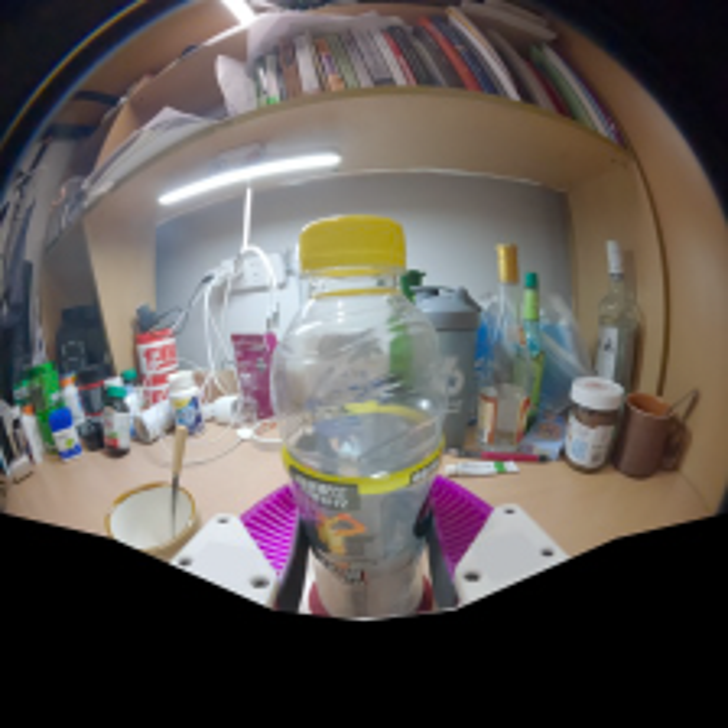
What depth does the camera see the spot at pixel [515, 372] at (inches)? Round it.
13 inches

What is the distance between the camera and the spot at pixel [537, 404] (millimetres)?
421 millimetres

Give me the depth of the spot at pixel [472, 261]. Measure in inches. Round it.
23 inches

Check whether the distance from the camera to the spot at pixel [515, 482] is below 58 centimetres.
Yes

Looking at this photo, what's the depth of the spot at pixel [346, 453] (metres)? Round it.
0.08 metres

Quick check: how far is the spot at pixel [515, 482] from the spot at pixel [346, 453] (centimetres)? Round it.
30 centimetres

